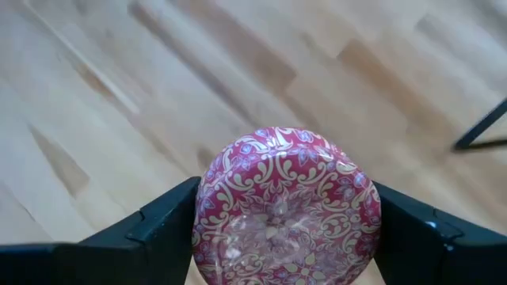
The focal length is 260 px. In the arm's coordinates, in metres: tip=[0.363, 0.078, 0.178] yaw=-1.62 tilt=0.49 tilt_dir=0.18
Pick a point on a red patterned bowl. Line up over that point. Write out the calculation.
Red patterned bowl: pixel (287, 207)
Where the gripper would land: (283, 186)
Gap right in the image: about 0.001 m
Gap up in the image: about -0.006 m
Image right, in the arm's axes = (cos(yaw), sin(yaw)) = (cos(-1.62), sin(-1.62)) = (-0.049, -0.999)
Image up, in the arm's axes = (-sin(yaw), cos(yaw)) = (0.999, -0.049)
Move = gap right * image right + gap up * image up = 0.001 * (-0.049, -0.999) + (-0.006) * (0.999, -0.049) = (-0.006, -0.001) m
Goal = tip + move = (0.363, 0.078) + (-0.006, -0.001) = (0.357, 0.077) m
Length of the move = sqrt((-0.006)^2 + (-0.001)^2) = 0.006 m
Already lined up (within 0.02 m)? 0.006 < 0.02, so yes
